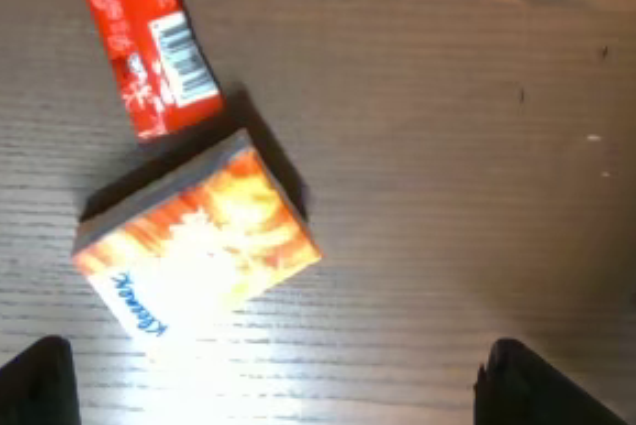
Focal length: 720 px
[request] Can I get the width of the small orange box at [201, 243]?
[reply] I'd say 2.8 in.
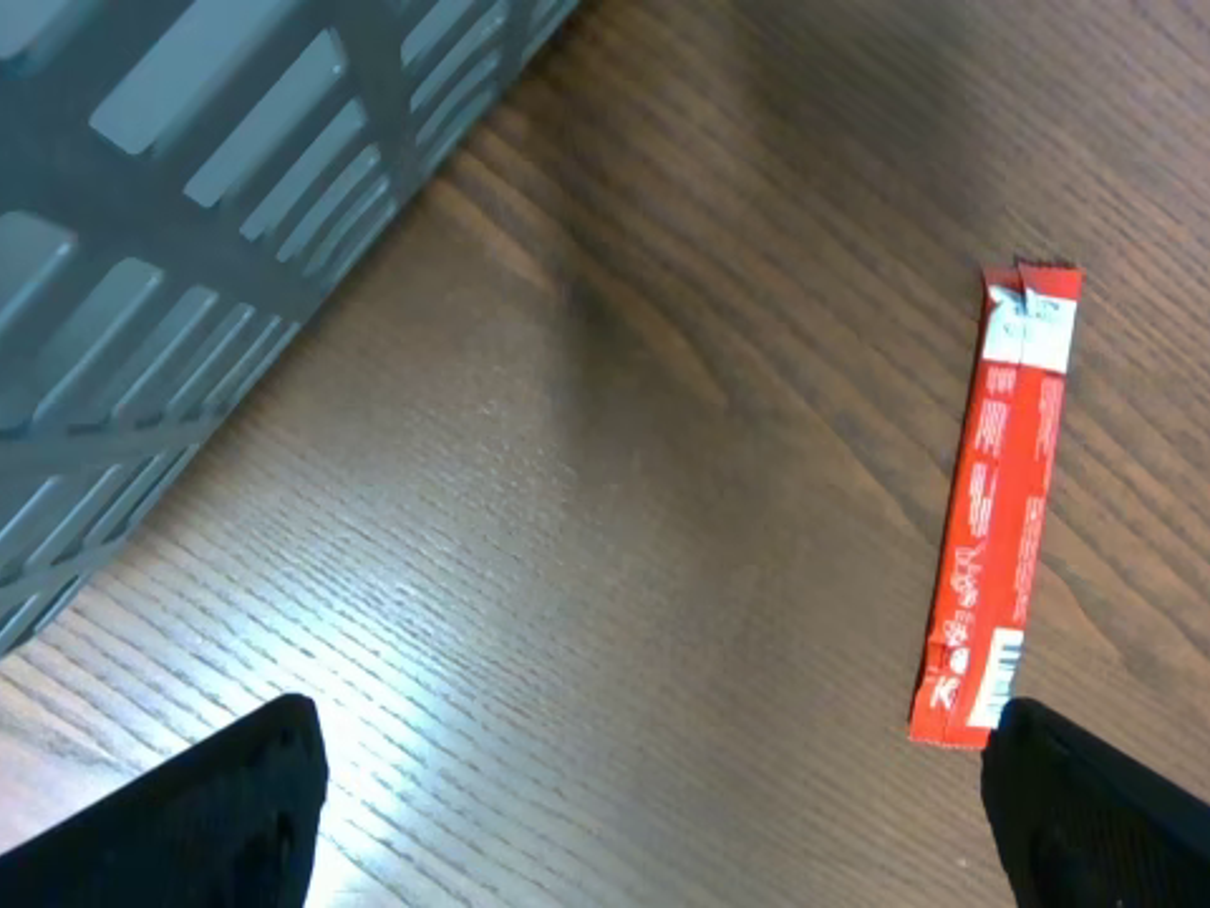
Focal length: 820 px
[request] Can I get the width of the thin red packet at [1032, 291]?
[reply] I'd say 1.1 in.
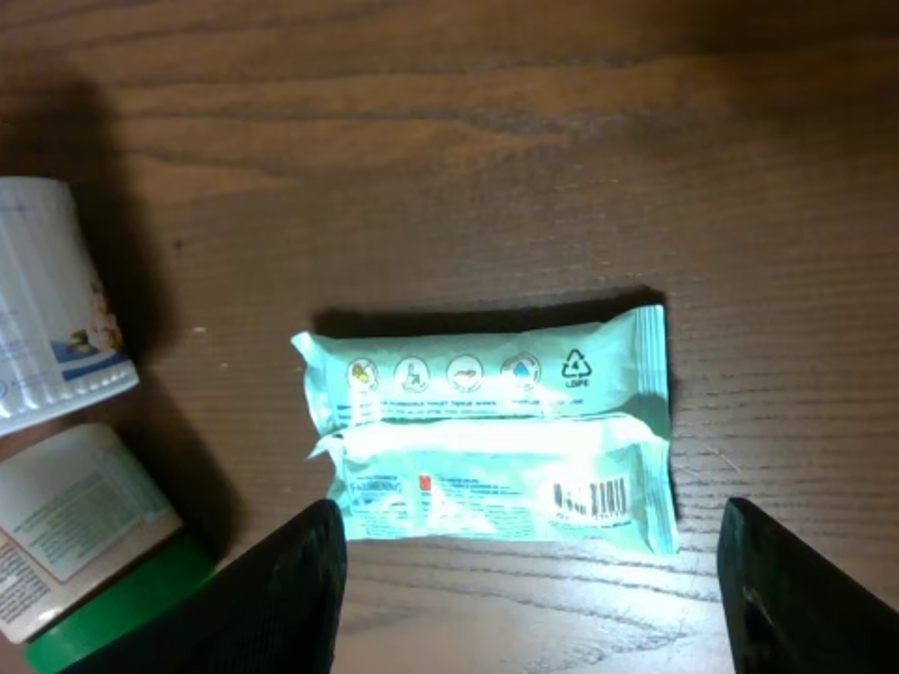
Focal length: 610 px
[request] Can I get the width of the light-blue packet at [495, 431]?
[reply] I'd say 2.8 in.
